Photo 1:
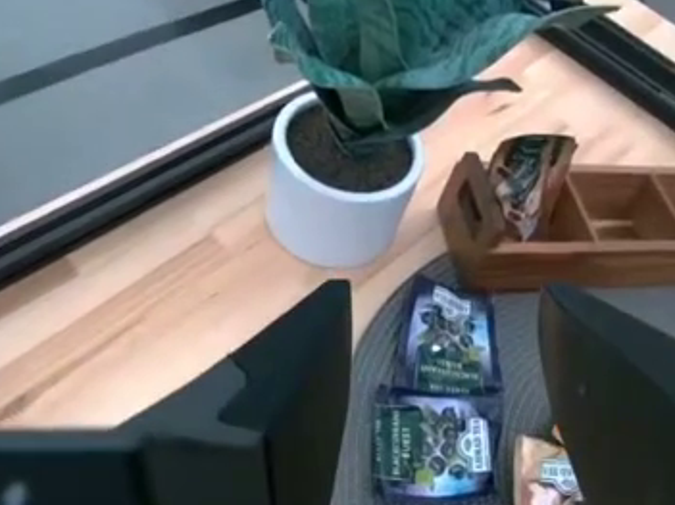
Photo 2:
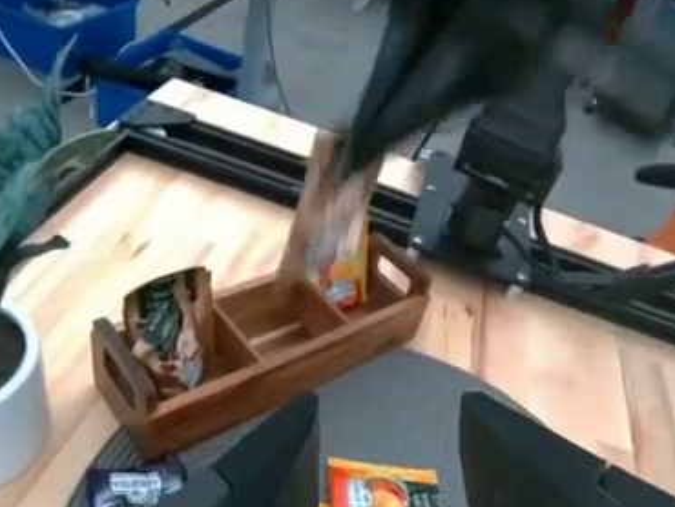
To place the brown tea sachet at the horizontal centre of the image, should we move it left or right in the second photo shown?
right
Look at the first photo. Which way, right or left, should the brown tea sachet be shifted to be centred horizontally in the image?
left
